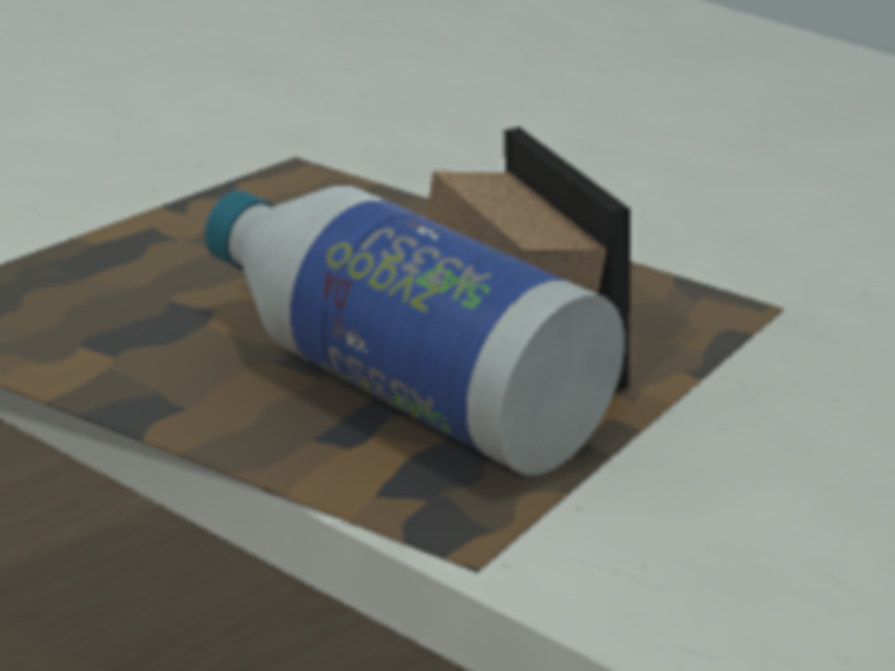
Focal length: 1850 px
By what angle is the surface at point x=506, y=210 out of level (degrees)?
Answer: around 1 deg
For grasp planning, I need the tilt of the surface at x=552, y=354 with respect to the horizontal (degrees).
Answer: around 90 deg
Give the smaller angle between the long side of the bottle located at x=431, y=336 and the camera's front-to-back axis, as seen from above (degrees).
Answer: around 51 deg
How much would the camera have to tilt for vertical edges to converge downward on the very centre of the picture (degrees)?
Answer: around 68 deg
